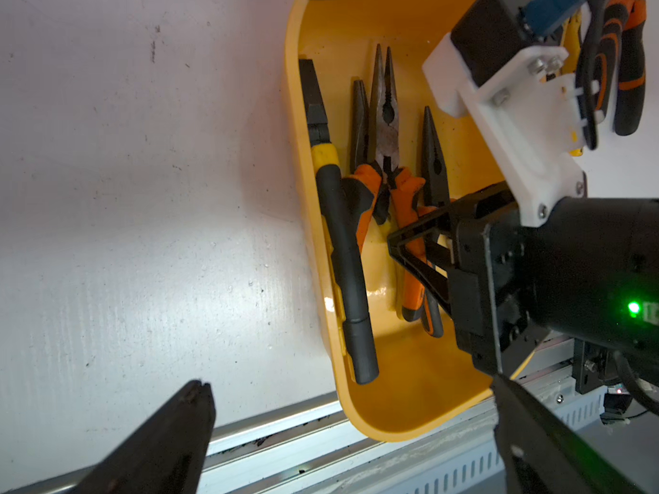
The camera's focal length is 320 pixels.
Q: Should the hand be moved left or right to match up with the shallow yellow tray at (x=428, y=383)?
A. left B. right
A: B
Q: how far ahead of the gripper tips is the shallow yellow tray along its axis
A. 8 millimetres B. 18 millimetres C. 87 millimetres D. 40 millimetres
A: C
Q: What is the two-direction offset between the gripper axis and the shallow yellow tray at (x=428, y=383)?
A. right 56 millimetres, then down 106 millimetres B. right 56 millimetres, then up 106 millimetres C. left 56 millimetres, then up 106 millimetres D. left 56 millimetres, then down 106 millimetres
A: A
